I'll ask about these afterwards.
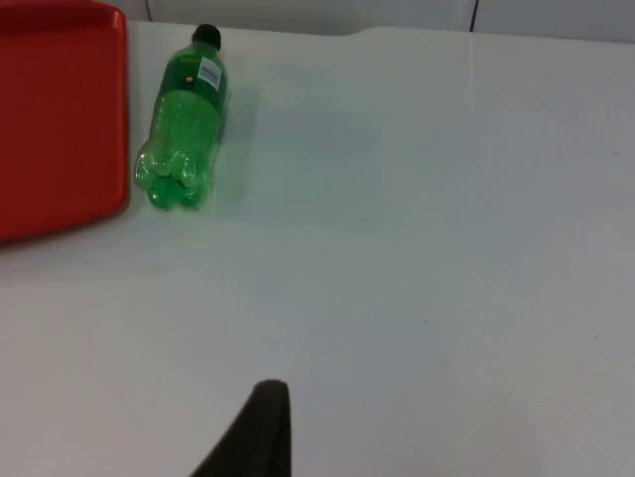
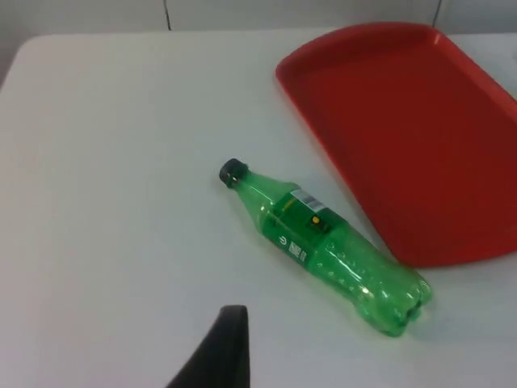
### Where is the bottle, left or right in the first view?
left

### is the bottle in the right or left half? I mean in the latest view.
right

